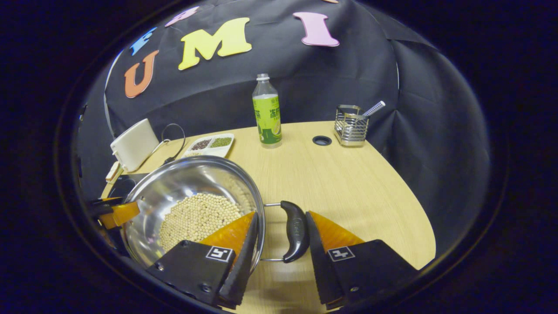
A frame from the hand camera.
**Question:** Measure the width of the bottle from the image.
[A] 0.012 m
[B] 0.027 m
[C] 0.059 m
[D] 0.006 m
**Answer:** [C] 0.059 m

